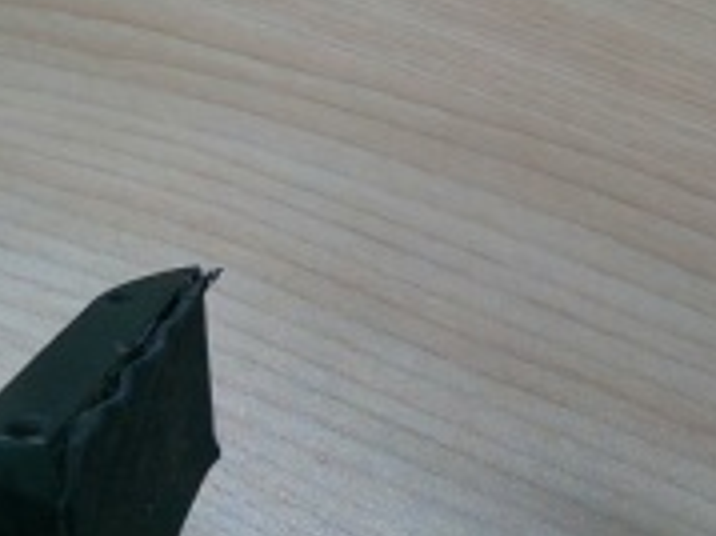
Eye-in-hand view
Looking at this photo, what's the depth of the surface at (42, 106)?
18.4 centimetres
What's the depth to the surface at (78, 278)?
16.0 centimetres
Depth reading at the surface at (322, 302)?
15.4 centimetres
